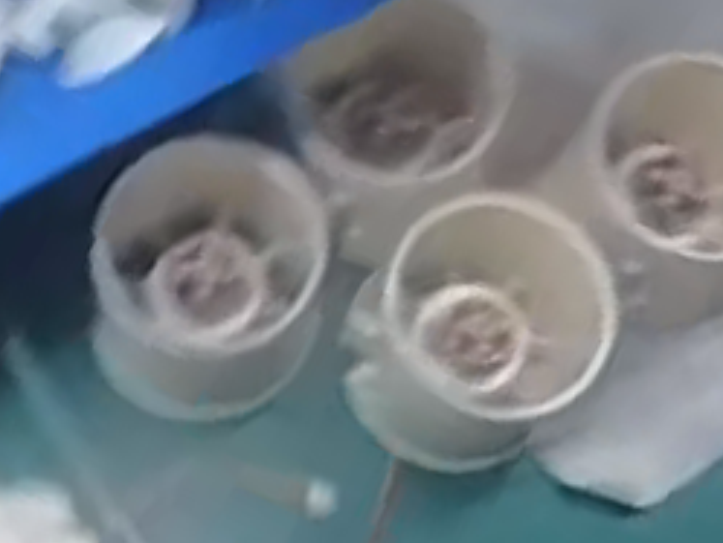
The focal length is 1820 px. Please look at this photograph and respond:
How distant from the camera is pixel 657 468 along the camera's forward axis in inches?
17.79

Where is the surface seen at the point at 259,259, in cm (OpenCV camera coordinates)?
(-2.5, -0.3, 44.2)

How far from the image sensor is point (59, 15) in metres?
0.389

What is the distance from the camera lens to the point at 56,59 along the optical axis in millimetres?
387

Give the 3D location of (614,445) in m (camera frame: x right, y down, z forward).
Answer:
(0.061, 0.042, 0.452)

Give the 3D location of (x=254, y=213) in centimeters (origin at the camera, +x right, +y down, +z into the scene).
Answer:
(-2.7, -1.4, 44.8)

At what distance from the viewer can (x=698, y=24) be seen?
491mm

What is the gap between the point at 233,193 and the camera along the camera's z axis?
0.448 metres

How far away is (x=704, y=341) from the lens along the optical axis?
468 mm

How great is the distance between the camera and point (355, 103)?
1.470 feet

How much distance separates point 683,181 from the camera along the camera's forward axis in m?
0.446

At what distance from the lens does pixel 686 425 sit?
45.9 centimetres
